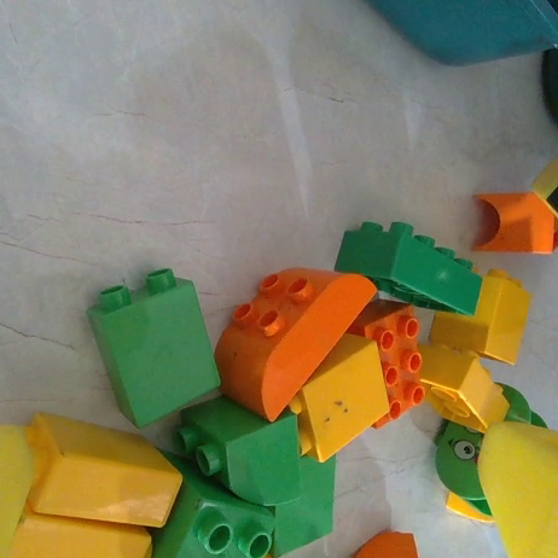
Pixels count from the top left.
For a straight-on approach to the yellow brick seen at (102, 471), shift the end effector 3.9 cm to the left and 2.9 cm down.
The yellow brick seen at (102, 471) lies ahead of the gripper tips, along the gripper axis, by 1.9 cm.
